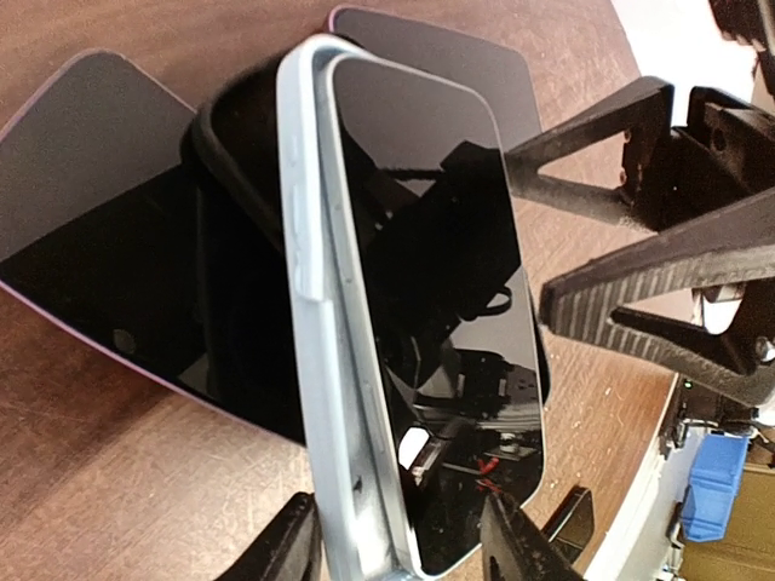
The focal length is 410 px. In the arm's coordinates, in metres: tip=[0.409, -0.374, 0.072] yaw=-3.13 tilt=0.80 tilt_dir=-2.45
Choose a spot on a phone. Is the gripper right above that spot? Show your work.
Phone: pixel (413, 315)
Going straight down, the gripper lands at: (402, 513)
Gap right in the image ≈ 0.003 m
Gap up in the image ≈ 0.050 m
Image right, in the arm's axes = (cos(yaw), sin(yaw)) = (cos(-3.13), sin(-3.13)) = (-1.000, -0.012)
Image up, in the arm's axes = (-sin(yaw), cos(yaw)) = (0.012, -1.000)
Move = gap right × image right + gap up × image up = 0.003 × (-1.000, -0.012) + 0.050 × (0.012, -1.000) = (-0.002, -0.050) m
New position = tip + move = (0.409, -0.374) + (-0.002, -0.050) = (0.407, -0.424) m
Length of the move = √((-0.002)² + (-0.050)²) = 0.050 m
Lined up (within 0.02 m)? 0.050 ≥ 0.02, so no
